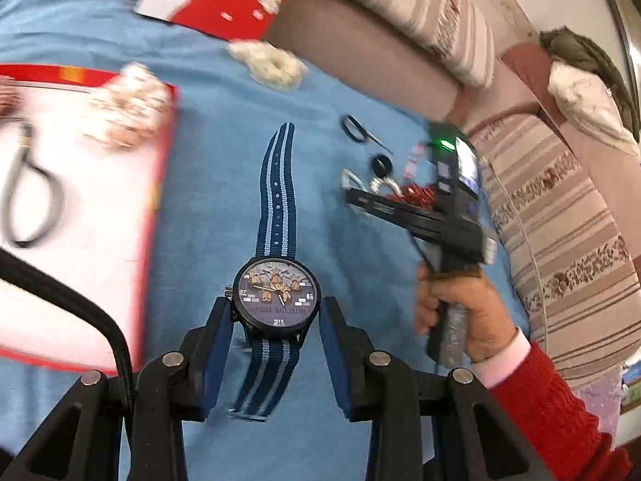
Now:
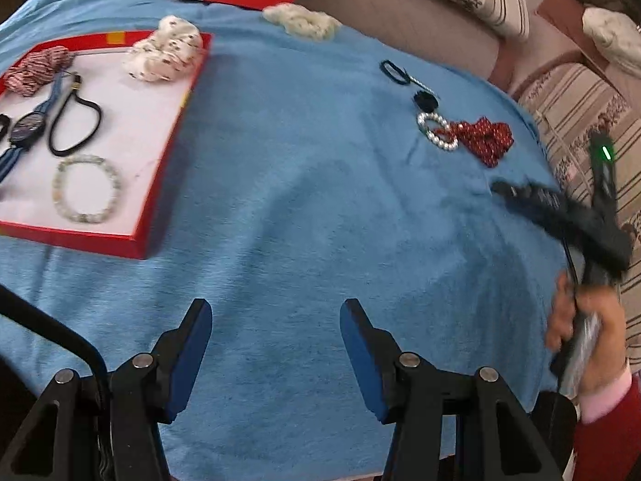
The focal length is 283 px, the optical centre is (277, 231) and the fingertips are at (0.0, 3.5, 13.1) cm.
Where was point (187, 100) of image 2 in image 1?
[152, 184]
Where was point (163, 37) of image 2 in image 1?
[128, 94]
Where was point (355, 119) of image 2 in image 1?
[314, 195]
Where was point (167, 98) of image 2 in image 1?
[129, 174]
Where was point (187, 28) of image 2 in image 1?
[155, 87]
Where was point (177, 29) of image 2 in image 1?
[145, 87]
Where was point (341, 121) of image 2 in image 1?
[301, 199]
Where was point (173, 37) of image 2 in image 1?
[139, 96]
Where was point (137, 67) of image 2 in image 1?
[97, 130]
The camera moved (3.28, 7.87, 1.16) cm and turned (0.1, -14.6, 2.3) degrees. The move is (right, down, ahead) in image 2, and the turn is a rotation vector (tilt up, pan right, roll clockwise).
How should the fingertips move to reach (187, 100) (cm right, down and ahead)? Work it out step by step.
Same point in image 1: (152, 184)
Lens distortion: too large to triangulate
Estimated depth ≈ 21.3 cm
Right of the camera ≈ -7.7 cm
Down from the camera ≈ -11.1 cm
From the fingertips = (right, down, depth) - fingertips = (-7.7, -11.1, 21.3) - (0.0, 3.5, 13.1) = (-7.7, -14.6, 8.2) cm
Between the fingers? no
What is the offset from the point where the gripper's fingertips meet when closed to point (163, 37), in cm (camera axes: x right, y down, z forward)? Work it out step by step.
Same point in image 1: (128, 94)
Lens distortion: too large to triangulate
Estimated depth ≈ 21.7 cm
Right of the camera ≈ -11.5 cm
Down from the camera ≈ -19.4 cm
From the fingertips = (right, down, depth) - fingertips = (-11.5, -19.4, 21.7) - (0.0, 3.5, 13.1) = (-11.5, -22.9, 8.6) cm
Between the fingers? no
